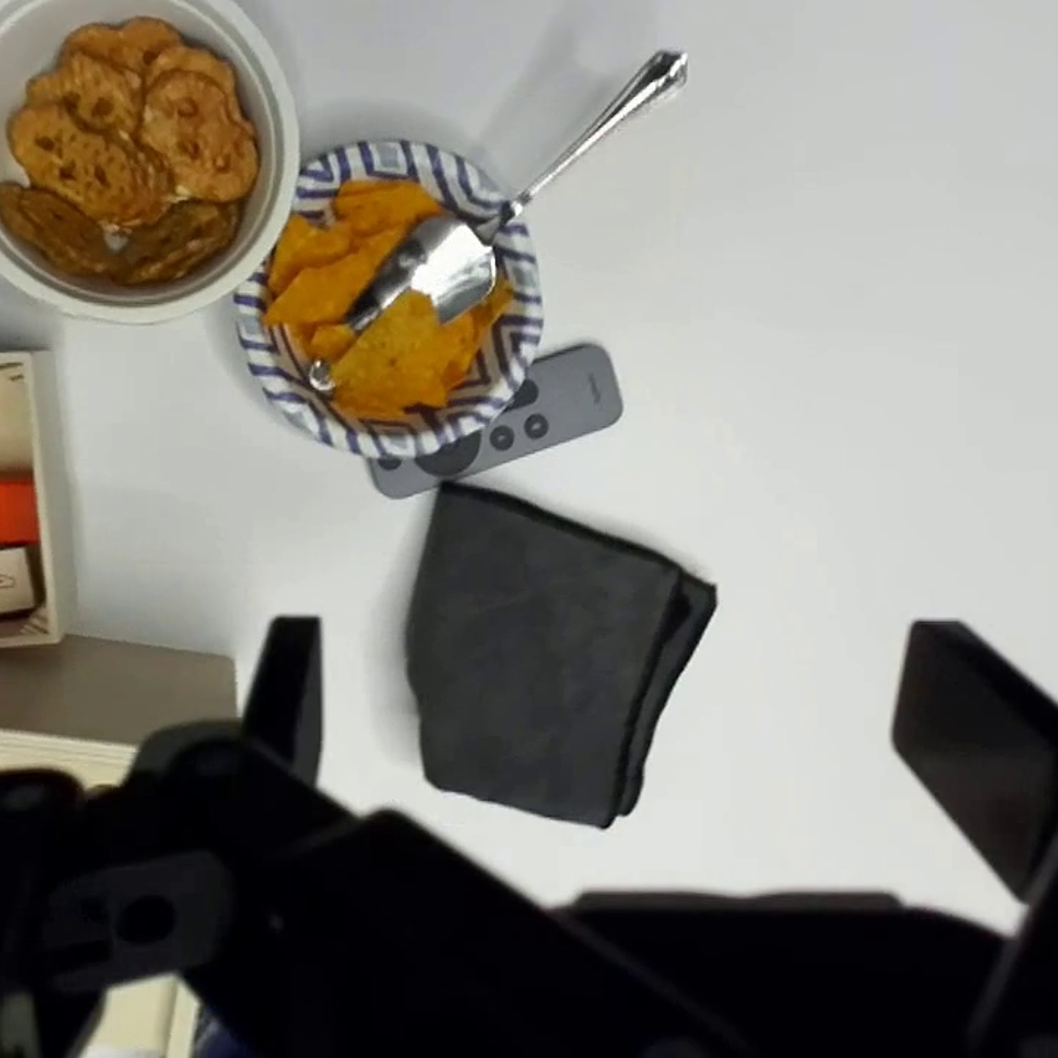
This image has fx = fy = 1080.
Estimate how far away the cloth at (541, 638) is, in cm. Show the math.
Actual size ≈ 15.6 cm
Opposite edges: (479, 800), (586, 524)
Apparent size = √((586 - 479)² + (800 - 524)²) = 296 px
Distance = focal length × actual size / apparent size = 1080 × 15.6 / 296 = 56.9 cm
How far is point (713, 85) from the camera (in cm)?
55.7
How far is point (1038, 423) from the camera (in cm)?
62.5
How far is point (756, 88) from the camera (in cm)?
56.1
